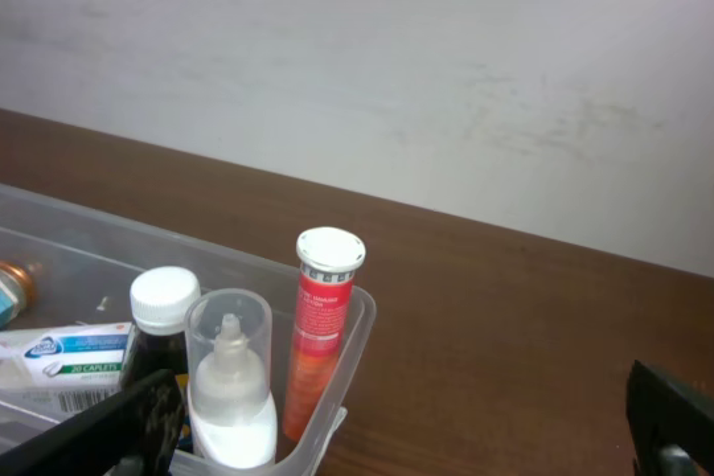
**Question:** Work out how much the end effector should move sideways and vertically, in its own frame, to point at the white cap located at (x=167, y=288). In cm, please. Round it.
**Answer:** Move the gripper 11cm left and 4cm down.

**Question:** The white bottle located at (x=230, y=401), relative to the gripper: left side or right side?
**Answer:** Pretty sure it's left.

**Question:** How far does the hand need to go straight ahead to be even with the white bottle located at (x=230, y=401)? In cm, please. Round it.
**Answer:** It's 5cm.

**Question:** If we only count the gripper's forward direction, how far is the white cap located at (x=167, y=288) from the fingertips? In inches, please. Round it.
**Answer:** 4in more.

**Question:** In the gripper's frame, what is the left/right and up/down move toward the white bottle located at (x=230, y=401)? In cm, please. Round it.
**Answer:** Move the gripper 6cm left and 5cm down.

